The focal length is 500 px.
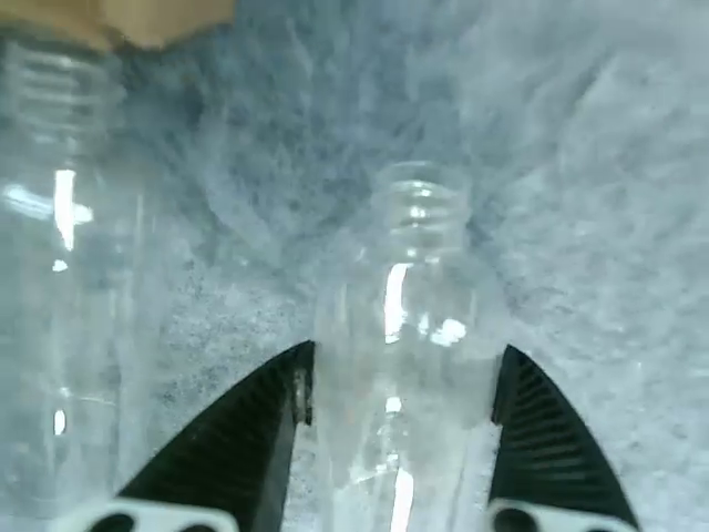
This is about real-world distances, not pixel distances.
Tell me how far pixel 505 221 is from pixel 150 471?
0.291ft

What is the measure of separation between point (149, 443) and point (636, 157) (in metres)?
0.167

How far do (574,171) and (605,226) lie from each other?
16mm

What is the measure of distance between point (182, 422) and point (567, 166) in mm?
137

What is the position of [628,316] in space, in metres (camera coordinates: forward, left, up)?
(0.128, -0.067, -0.013)

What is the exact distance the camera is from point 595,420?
146mm

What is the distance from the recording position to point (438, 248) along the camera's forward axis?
0.115 metres

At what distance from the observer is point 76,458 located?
0.176 metres

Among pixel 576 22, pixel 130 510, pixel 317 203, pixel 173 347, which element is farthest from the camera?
pixel 173 347

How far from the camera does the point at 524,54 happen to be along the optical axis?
0.100m

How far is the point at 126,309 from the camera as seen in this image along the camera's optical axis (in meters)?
0.141

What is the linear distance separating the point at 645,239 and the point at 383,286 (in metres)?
0.062

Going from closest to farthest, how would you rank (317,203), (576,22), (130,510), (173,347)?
(130,510) < (576,22) < (317,203) < (173,347)

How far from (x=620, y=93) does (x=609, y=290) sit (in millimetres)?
48

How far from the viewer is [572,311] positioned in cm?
12.8

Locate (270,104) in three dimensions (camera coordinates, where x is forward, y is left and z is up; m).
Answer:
(0.109, 0.021, 0.035)

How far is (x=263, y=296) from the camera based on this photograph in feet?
0.441

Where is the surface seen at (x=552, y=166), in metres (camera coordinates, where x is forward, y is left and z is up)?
(0.111, -0.041, 0.022)

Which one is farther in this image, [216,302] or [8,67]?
[216,302]

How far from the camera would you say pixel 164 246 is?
5.08 inches

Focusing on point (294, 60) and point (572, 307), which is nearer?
point (294, 60)

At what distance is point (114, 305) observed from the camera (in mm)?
140

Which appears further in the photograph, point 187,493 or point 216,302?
point 216,302
